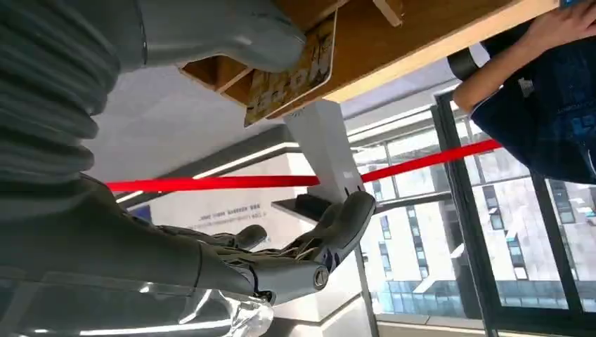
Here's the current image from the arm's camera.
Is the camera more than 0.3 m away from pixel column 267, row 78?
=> no
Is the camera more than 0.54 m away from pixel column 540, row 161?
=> yes
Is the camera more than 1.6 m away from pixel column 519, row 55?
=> no
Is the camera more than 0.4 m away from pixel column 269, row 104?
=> no
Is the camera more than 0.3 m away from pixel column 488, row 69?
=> yes
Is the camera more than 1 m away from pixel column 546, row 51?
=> no
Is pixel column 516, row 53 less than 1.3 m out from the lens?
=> yes
